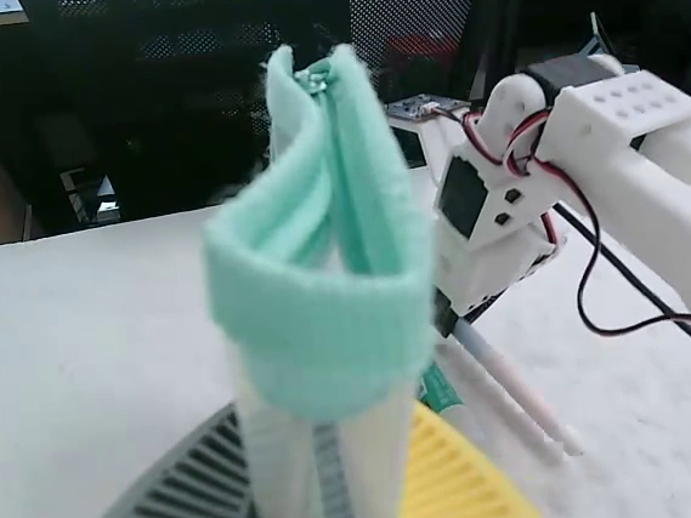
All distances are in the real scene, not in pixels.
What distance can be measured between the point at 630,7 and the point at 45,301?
78.64 inches

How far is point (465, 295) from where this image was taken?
27.2 centimetres

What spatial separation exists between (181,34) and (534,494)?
489 mm

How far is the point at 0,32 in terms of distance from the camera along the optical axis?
3.642 feet

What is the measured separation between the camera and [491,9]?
2.063 feet

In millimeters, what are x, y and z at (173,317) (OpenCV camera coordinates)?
(-117, 40, 372)

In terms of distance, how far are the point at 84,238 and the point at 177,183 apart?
20.5cm

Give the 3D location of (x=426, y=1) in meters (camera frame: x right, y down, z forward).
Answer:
(0.090, -0.283, 0.609)

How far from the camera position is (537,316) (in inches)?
14.28

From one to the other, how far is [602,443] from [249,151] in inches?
19.39

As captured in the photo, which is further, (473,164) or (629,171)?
(473,164)

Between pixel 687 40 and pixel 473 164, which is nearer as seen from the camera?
pixel 473 164

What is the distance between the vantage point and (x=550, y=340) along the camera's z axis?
0.345 metres

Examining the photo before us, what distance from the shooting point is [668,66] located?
1672mm

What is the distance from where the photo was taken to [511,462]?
278 millimetres

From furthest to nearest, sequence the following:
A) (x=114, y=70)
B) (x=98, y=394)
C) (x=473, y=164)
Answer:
1. (x=114, y=70)
2. (x=98, y=394)
3. (x=473, y=164)

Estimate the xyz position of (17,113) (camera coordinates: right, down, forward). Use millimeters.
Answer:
(-698, -310, 1184)

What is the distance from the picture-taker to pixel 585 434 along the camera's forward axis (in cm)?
29.2

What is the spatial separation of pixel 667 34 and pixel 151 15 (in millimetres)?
1673

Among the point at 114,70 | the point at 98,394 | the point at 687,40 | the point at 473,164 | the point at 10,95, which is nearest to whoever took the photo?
the point at 473,164

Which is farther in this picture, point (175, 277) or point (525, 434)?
point (175, 277)

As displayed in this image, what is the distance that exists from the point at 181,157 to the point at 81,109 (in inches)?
4.32

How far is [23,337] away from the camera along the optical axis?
0.364 m
